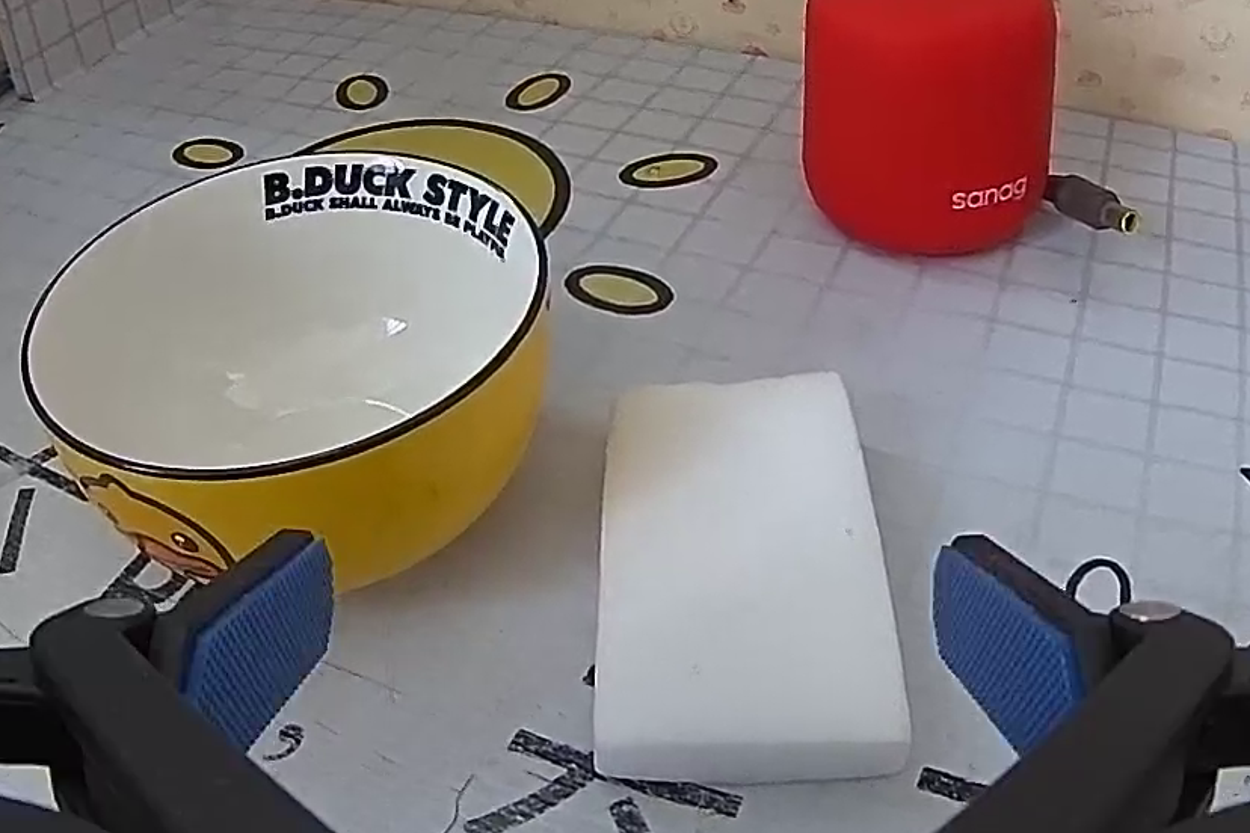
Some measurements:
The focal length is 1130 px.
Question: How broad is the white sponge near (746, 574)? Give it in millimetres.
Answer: approx. 58 mm

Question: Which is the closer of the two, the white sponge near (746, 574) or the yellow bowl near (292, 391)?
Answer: the white sponge

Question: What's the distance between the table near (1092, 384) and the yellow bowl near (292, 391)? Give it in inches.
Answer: approx. 8.3 in

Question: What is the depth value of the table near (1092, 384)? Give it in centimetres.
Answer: approx. 29.1 cm

